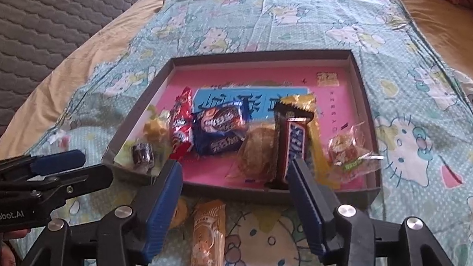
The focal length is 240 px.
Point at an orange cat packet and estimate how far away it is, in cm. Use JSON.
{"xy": [210, 216], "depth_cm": 20.2}
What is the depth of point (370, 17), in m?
0.454
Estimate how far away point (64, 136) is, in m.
0.341
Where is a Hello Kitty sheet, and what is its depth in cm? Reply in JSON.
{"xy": [361, 19], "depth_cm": 45.3}
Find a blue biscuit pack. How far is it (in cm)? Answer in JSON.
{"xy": [220, 125], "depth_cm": 27.3}
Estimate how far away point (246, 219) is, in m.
0.211
